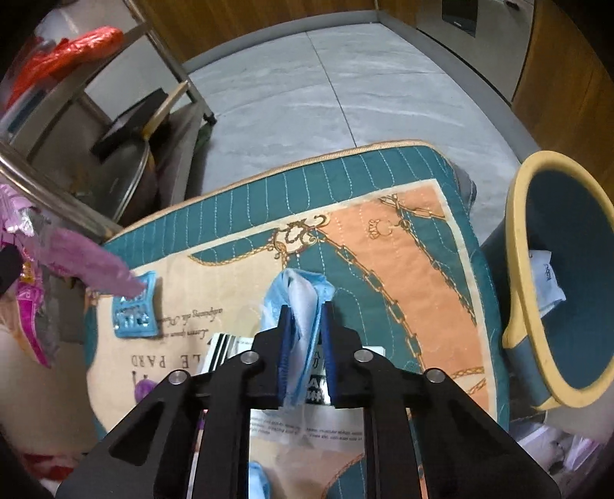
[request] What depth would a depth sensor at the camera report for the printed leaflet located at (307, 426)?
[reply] Approx. 11.3 cm.
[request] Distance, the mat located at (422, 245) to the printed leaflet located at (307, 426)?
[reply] Approx. 14.9 cm.
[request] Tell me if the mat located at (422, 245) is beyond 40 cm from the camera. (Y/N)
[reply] N.
